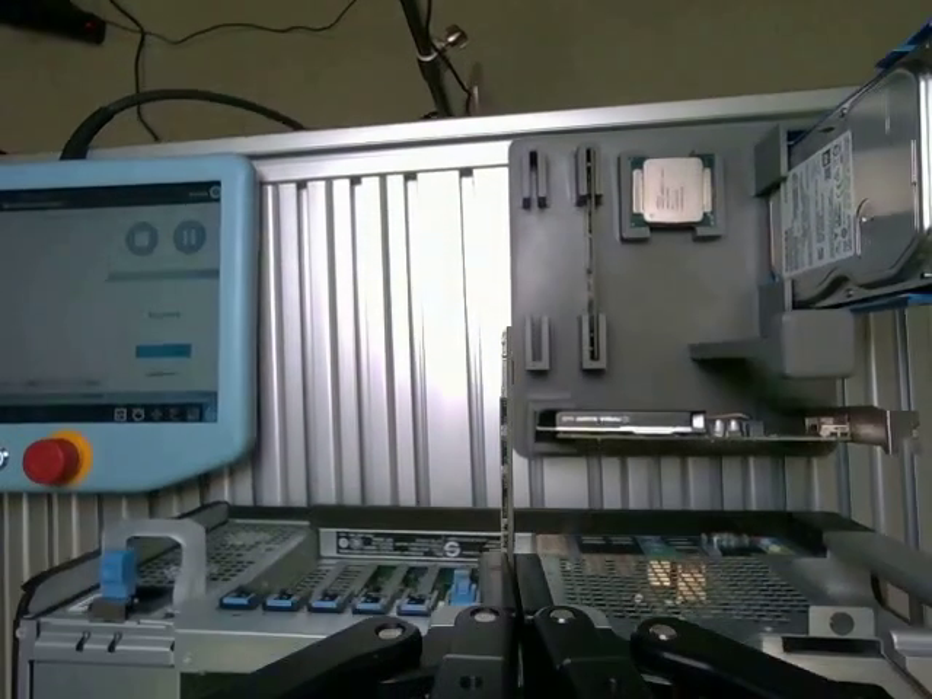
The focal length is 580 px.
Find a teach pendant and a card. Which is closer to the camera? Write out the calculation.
Teach pendant: pixel (118, 322), depth: about 39.0 cm
Card: pixel (626, 423), depth: about 30.7 cm
Depths: 30.7 < 39.0
Closer to the camera: card
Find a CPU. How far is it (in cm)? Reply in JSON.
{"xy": [670, 191], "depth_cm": 36.5}
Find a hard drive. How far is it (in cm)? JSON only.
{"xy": [852, 191], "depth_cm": 27.5}
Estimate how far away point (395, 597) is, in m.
0.268
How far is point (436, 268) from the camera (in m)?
0.402
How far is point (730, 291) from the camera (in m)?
0.373
